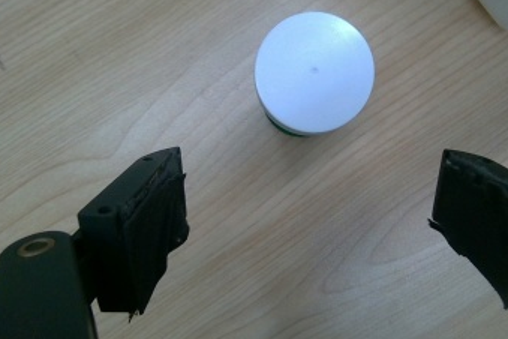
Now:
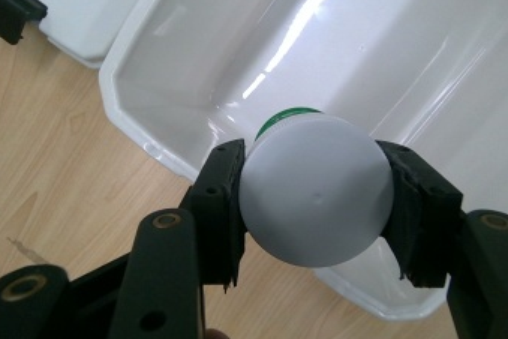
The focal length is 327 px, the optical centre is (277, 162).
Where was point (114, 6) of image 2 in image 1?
out of view
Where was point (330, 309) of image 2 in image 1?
[415, 204]
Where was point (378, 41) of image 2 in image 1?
out of view
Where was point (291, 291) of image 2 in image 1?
[361, 151]
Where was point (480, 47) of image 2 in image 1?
out of view
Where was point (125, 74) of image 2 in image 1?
out of view
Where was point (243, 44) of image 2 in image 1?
out of view
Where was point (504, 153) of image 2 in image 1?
out of view
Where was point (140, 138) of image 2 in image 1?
out of view
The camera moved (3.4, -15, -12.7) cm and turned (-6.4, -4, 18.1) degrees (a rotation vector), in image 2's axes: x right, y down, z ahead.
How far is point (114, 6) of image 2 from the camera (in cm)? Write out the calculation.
Match in image 1: out of view, so can't triangulate
Estimated depth ~ 21.9 cm
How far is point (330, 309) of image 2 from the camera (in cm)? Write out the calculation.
Match in image 1: (415, 204)
Lens distortion: small
Corrected for the turn = (415, 204) rotated by (6.4, 4, -18.1) degrees = (443, 119)
Disparity in y = 119 - 309 = -190 px
Pixels from centre = 119 - 162 = -43 px
Depth = (focal length * move down - pixels from centre * move ahead) / disparity = (327 * (-15) - (-43) * (-12.7)) / (-190) = (-4905 - 546.1) / (-190) = -5451.1 / (-190) = 28.7 cm
